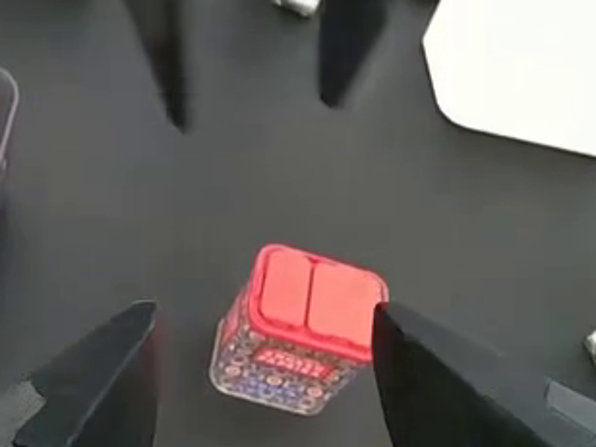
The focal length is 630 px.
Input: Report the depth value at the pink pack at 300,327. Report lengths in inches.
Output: 11.2
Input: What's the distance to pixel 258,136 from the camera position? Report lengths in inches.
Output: 18.1
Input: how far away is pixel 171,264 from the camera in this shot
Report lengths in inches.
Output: 14.6
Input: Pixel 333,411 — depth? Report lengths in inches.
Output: 13.9
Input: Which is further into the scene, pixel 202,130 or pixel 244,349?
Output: pixel 202,130
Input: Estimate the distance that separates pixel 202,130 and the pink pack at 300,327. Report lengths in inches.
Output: 8.2
